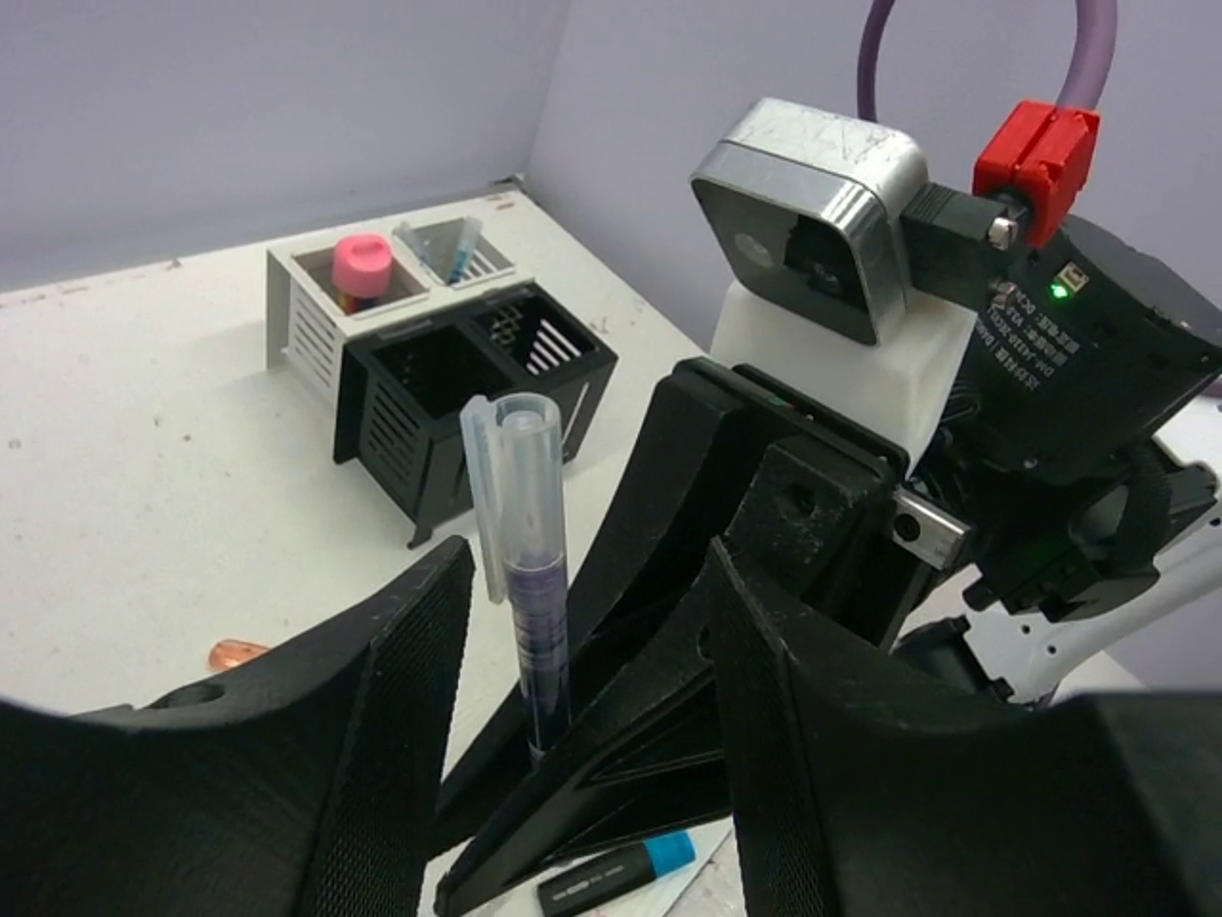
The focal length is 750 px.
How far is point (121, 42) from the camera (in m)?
0.587
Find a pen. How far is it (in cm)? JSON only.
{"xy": [510, 434], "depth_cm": 11.0}
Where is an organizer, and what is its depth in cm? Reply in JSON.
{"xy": [409, 457], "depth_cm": 54.1}
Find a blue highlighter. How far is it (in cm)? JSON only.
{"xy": [621, 870], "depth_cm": 46.8}
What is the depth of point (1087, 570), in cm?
23.8
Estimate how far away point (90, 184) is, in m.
0.644
